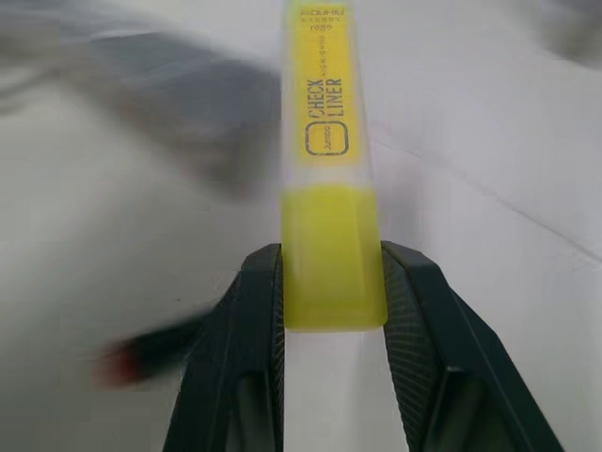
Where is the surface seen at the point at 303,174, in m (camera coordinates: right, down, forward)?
(0.002, -0.013, 0.097)

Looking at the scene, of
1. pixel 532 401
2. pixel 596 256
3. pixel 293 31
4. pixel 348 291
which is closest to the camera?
pixel 532 401

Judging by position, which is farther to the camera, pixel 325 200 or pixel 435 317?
pixel 325 200

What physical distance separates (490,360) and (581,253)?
22.6 cm

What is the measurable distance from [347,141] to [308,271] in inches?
1.51

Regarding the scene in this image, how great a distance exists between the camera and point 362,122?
10.6 cm

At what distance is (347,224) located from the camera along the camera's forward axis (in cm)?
9.1

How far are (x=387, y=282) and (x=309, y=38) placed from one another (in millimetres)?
83

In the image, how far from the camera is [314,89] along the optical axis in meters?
0.110

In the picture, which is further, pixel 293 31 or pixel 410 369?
pixel 293 31

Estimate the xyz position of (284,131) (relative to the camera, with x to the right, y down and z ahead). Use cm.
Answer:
(-0.3, -2.6, 10.4)

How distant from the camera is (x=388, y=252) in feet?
0.280

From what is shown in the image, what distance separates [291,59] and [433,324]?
0.294 ft

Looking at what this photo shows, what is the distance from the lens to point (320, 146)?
10.1 cm

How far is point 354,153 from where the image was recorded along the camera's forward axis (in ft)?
0.328

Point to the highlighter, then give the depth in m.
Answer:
[326,169], 0.098 m

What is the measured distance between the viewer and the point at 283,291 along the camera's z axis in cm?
8.6

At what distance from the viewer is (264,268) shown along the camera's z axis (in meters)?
0.076
